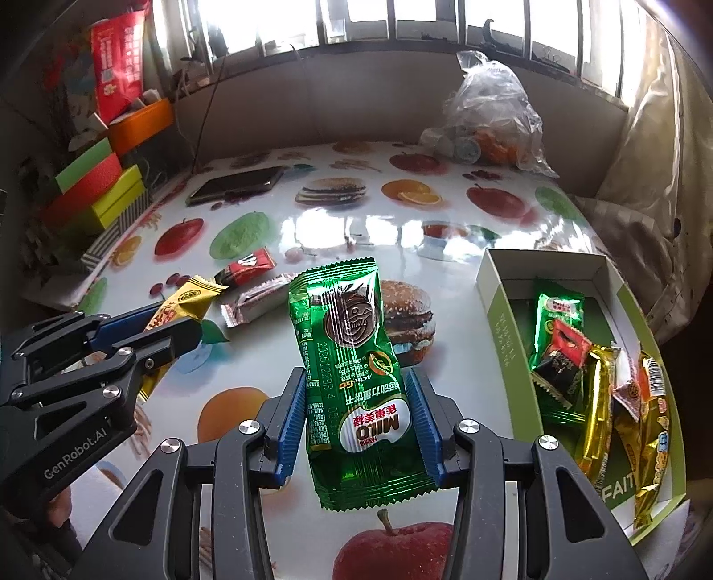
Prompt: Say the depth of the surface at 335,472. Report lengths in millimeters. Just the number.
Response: 93

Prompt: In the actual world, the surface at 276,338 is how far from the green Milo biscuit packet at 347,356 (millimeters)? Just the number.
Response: 103

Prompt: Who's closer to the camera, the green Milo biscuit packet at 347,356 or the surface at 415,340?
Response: green Milo biscuit packet at 347,356

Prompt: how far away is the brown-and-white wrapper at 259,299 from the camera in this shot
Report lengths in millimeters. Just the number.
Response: 208

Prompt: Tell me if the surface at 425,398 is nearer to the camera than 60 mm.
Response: no

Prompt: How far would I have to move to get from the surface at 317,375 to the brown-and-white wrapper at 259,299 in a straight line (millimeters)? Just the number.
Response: 118

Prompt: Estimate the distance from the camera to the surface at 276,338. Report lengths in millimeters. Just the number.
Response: 204

